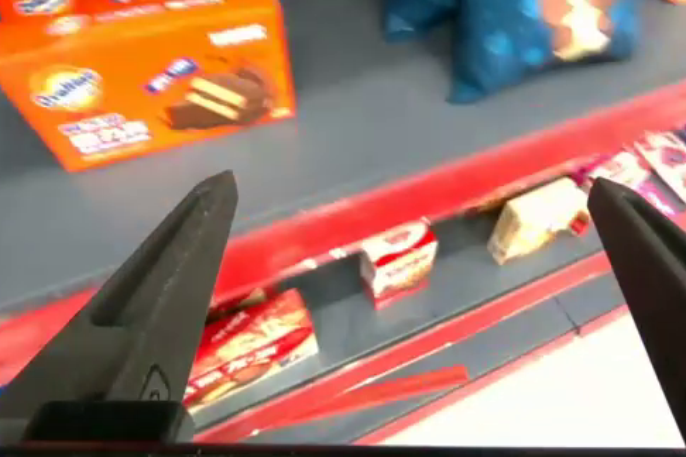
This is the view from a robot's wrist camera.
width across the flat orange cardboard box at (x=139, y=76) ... 4 inches
